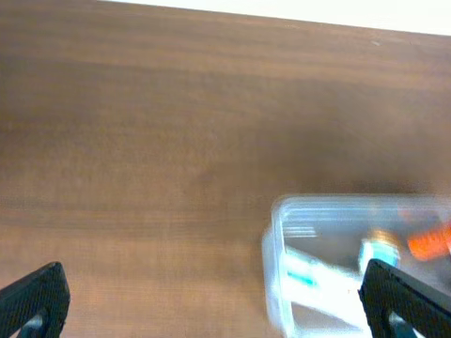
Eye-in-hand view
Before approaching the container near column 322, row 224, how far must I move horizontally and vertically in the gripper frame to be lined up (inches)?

Move the gripper 5.3 inches to the right and 6.5 inches down.

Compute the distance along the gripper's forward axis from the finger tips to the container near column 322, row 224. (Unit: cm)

Roughly 25.1 centimetres ahead of the tips.

